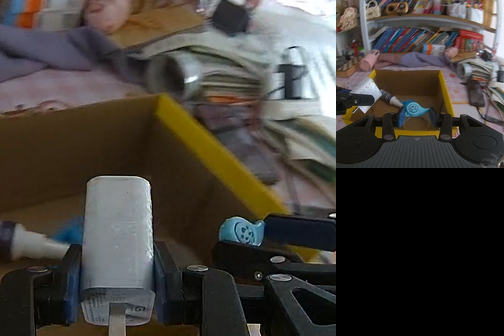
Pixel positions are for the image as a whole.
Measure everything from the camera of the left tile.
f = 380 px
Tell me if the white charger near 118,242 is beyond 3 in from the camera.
yep
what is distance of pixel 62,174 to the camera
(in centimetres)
36.3 cm
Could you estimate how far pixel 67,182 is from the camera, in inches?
14.7 in
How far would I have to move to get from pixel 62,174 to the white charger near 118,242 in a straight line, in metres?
0.250 m
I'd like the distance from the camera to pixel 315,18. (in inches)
58.2 in
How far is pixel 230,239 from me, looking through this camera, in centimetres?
21.1 cm
